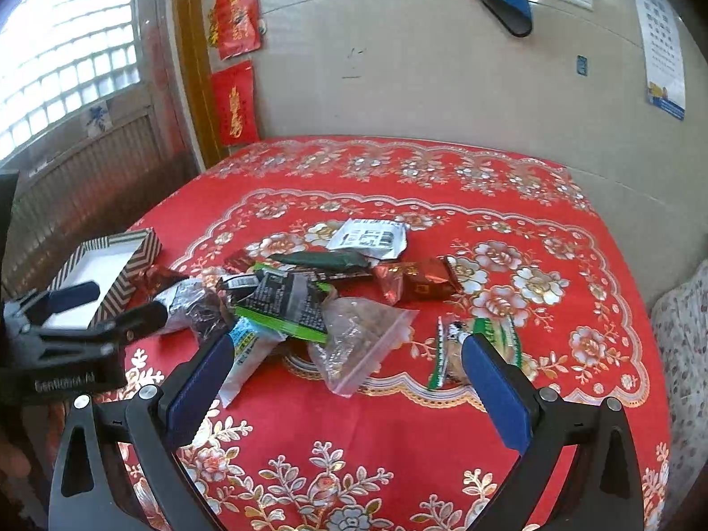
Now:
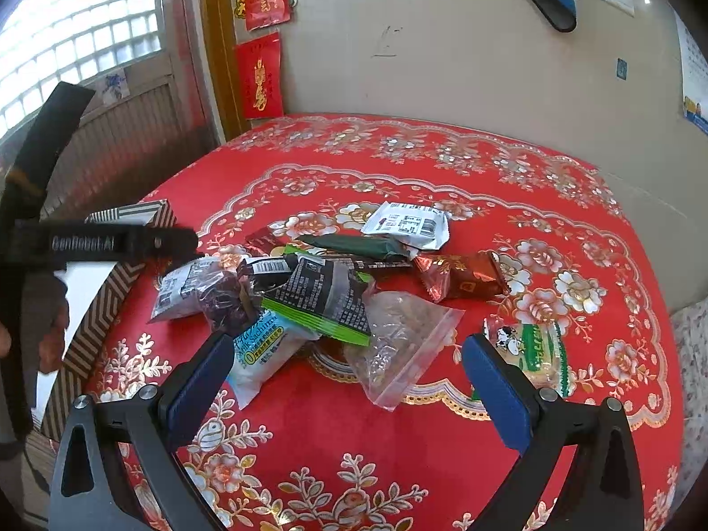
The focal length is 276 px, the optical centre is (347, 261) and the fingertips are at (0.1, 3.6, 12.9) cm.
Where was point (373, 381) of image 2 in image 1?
[332, 373]
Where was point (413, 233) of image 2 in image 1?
[372, 246]
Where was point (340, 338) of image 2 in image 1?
[301, 336]
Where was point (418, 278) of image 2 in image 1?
[377, 285]
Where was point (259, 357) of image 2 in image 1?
[236, 359]
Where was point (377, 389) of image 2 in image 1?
[336, 381]
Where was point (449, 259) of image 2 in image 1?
[403, 265]
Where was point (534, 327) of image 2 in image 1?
[486, 321]
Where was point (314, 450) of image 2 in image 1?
[289, 440]
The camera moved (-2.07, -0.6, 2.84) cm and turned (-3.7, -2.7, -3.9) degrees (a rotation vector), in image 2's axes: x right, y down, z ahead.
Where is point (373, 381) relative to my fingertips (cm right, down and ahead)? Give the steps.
In image 1: (332, 373)
Lens distortion: too large to triangulate
Estimated depth ≈ 14.2 cm
Right of the camera ≈ 1.4 cm
Down from the camera ≈ 6.6 cm
From the fingertips = (right, down, depth) - fingertips = (1.4, 6.6, 14.2) - (0.1, 3.6, 12.9) = (1.3, 3.0, 1.3) cm
Would closing now pinch that exact spot? no
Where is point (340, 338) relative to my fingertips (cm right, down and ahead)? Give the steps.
In image 1: (301, 336)
Lens distortion: too large to triangulate
Estimated depth ≈ 14.4 cm
Right of the camera = (x - centre x) * depth / focal length = (340 - 347) * 14.4 / 276 = -0.4 cm
Down from the camera = (y - centre y) * depth / focal length = (338 - 261) * 14.4 / 276 = 4.0 cm
From the fingertips = (right, down, depth) - fingertips = (-0.4, 4.0, 14.4) - (0.1, 3.6, 12.9) = (-0.5, 0.4, 1.5) cm
Would closing now pinch that exact spot? maybe
